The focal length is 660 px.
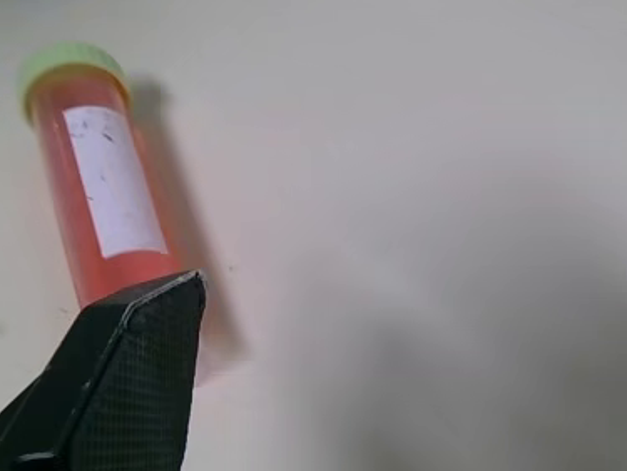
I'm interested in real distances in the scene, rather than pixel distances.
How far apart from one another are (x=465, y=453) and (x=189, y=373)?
8.2cm

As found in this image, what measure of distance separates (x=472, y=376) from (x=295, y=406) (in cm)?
4.4

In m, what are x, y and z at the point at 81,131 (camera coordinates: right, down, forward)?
(-0.068, -0.030, 0.203)

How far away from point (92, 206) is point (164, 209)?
0.071 feet

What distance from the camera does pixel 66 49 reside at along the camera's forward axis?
219 mm

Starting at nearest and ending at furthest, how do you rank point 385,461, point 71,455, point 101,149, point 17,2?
1. point 71,455
2. point 385,461
3. point 101,149
4. point 17,2

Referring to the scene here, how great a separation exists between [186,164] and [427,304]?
0.290 ft

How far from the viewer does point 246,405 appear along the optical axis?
16.2 cm

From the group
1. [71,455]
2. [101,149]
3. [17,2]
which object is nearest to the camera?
[71,455]

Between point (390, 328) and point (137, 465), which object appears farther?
point (390, 328)

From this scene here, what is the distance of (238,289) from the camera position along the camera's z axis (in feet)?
0.60

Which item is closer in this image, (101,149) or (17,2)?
(101,149)

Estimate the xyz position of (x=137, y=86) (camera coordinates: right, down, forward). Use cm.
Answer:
(-6.0, -5.1, 23.7)

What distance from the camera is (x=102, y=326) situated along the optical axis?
75 millimetres

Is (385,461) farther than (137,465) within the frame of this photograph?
Yes

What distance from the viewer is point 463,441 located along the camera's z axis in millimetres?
150

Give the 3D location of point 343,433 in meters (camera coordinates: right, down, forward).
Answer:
(0.007, 0.047, 0.155)

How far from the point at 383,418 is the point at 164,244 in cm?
8.0

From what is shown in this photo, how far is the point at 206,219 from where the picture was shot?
199mm

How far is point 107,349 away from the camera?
0.233ft

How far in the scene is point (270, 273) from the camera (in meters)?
0.19

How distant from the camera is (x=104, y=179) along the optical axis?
0.639ft

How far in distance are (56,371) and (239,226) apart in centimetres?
13.0
